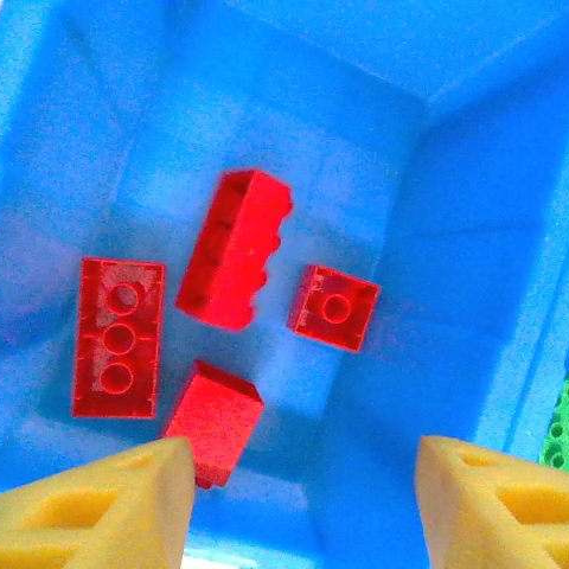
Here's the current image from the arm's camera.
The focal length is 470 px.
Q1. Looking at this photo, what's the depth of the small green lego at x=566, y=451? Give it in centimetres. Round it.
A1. 24

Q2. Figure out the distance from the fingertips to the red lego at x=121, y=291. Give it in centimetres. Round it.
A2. 12

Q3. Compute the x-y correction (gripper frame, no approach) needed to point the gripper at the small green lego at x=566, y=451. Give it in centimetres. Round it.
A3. right 14 and down 11

